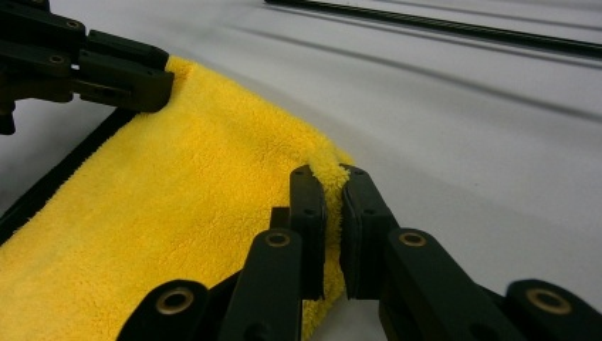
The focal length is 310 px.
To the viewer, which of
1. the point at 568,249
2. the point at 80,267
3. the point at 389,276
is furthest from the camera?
the point at 80,267

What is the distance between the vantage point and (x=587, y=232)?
9.1 cm

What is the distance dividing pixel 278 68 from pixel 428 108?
3.13 inches

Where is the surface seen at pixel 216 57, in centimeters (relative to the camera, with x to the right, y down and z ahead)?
(-5.0, -6.9, 18.5)

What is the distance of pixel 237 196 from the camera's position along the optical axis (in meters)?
0.11

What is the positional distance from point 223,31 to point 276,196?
0.14m

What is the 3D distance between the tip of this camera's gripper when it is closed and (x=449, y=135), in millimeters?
53

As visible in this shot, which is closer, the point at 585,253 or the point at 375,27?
the point at 585,253

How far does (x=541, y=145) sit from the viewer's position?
0.346ft

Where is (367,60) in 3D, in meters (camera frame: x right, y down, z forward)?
(0.032, -0.053, 0.147)

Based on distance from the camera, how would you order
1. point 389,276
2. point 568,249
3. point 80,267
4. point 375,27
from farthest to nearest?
point 375,27 > point 80,267 > point 568,249 > point 389,276

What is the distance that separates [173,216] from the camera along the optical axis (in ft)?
0.38

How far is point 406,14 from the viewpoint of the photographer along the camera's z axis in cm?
15.0

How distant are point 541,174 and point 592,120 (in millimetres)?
26

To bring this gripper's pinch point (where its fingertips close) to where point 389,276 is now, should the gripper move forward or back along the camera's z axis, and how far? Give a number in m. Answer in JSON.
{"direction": "back", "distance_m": 0.042}

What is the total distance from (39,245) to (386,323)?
154 mm

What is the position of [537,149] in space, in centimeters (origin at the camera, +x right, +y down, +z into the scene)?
(8.2, -0.7, 10.5)

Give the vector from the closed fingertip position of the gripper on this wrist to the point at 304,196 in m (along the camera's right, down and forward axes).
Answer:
(-0.008, -0.001, -0.030)

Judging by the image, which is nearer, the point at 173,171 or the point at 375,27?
the point at 173,171

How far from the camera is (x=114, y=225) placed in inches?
4.97

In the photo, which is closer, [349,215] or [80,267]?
[349,215]

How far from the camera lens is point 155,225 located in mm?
117

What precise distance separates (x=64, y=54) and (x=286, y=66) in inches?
3.94

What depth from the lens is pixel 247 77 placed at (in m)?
0.17

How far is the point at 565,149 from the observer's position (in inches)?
4.04

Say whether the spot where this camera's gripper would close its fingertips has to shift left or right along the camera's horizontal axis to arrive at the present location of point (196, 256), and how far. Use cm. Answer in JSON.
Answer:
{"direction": "left", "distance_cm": 4.3}

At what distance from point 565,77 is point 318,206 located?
109 mm
